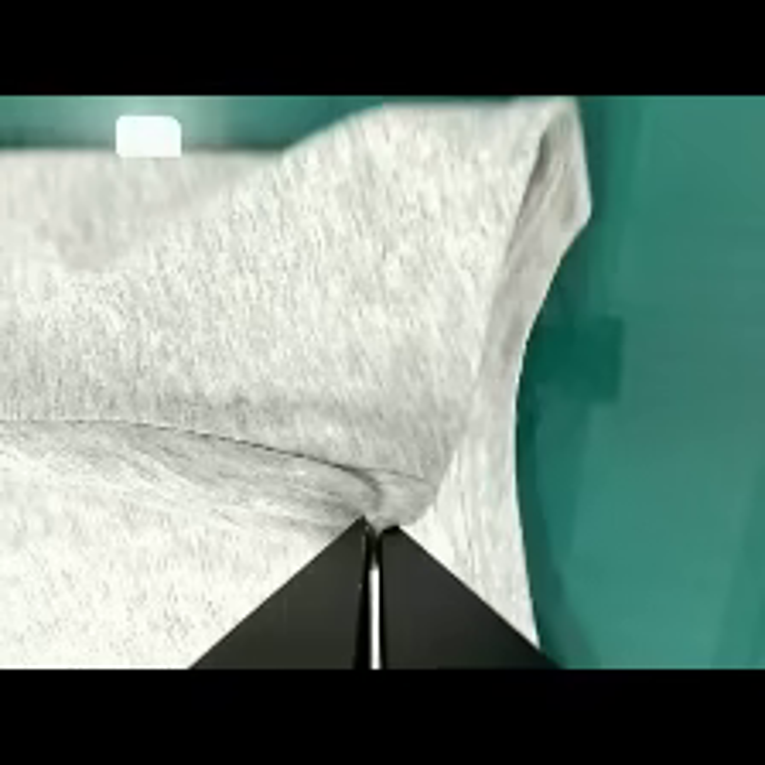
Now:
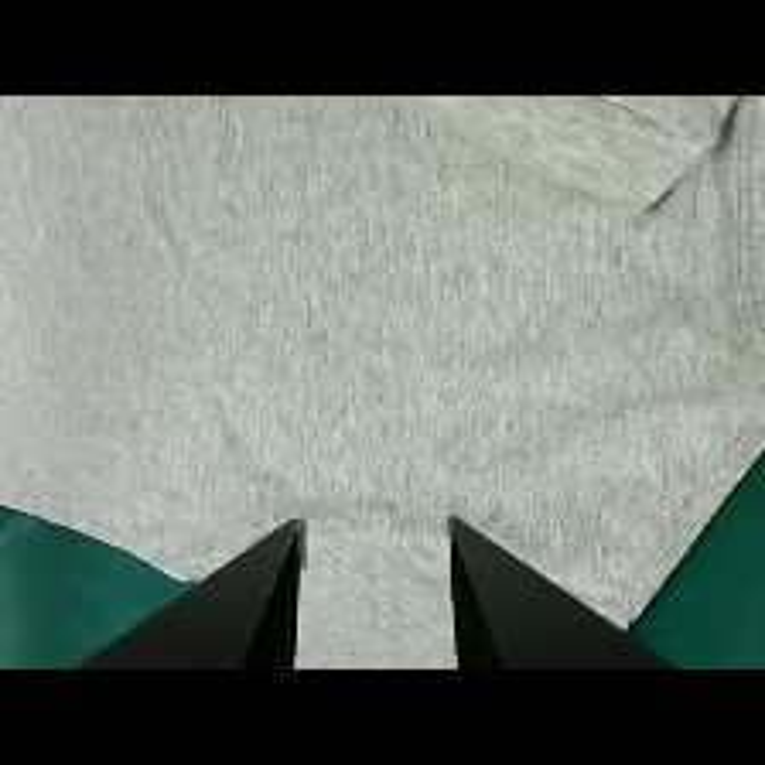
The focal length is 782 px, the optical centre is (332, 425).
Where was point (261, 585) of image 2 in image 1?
on the gripper
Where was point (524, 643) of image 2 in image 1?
on the gripper
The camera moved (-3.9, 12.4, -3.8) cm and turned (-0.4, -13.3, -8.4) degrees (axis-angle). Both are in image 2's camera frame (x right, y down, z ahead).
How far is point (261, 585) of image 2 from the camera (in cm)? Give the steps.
In image 1: it moves with the camera, so can't triangulate
Estimated depth ≈ 13.0 cm
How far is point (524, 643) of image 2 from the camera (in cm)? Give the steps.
In image 1: it moves with the camera, so can't triangulate
Estimated depth ≈ 12.5 cm
